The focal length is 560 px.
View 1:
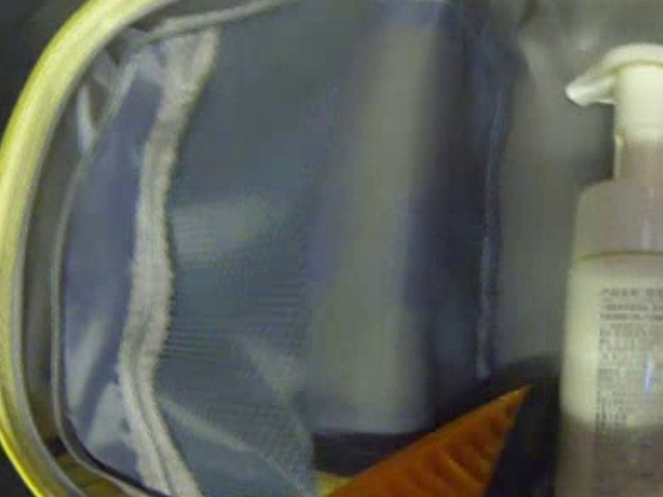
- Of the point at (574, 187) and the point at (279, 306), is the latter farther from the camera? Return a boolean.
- True
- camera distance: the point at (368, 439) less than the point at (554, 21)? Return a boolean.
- True
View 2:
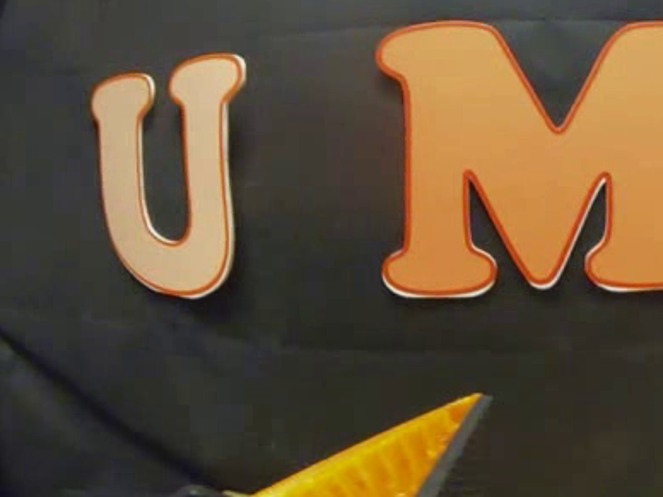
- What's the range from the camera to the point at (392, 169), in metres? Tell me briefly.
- 0.638 metres from the camera.
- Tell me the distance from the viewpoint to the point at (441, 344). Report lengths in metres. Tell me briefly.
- Approximately 0.652 metres.
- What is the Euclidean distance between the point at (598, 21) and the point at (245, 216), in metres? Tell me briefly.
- Around 0.523 metres, point to point.
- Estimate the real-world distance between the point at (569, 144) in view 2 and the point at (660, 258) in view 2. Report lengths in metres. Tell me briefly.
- About 0.180 metres apart.
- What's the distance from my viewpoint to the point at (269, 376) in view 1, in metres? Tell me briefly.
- It's roughly 0.188 metres from the lens.
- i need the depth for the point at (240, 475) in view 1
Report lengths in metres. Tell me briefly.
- Roughly 0.189 metres.
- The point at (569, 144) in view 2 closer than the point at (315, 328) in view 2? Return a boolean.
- True
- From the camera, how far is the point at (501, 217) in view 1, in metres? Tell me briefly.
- Somewhere near 0.169 metres.
